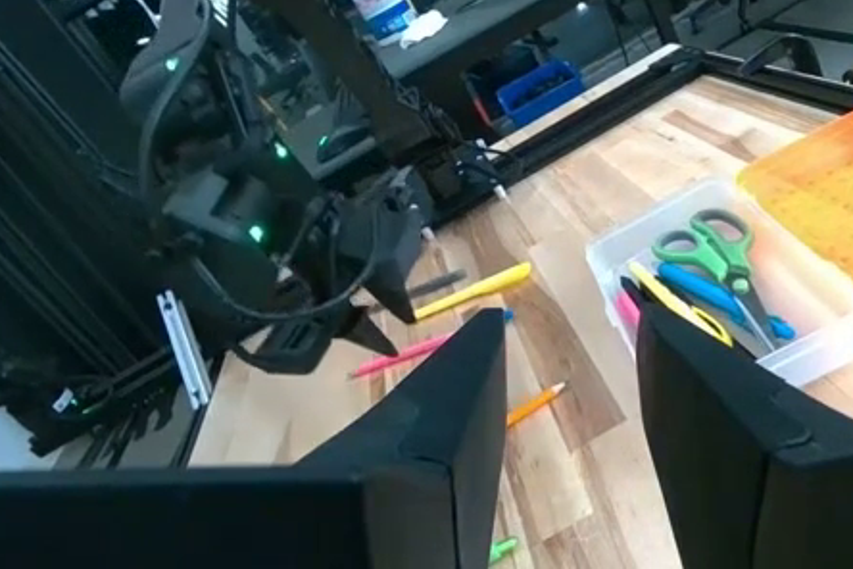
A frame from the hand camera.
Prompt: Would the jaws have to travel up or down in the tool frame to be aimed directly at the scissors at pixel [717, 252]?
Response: down

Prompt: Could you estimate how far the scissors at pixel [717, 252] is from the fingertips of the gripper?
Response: roughly 38.6 cm

